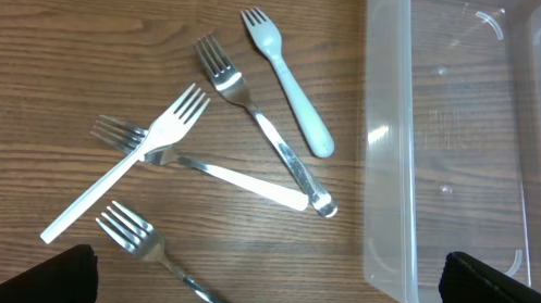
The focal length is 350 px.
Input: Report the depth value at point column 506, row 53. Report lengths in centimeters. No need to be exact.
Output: 37 centimeters
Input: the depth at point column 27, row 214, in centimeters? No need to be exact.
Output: 28 centimeters
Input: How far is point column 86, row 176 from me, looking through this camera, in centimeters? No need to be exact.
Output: 29 centimeters
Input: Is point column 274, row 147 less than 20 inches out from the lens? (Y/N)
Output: Y
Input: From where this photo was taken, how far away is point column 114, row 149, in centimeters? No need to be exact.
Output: 29 centimeters
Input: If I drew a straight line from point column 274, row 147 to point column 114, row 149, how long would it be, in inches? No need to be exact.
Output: 5 inches
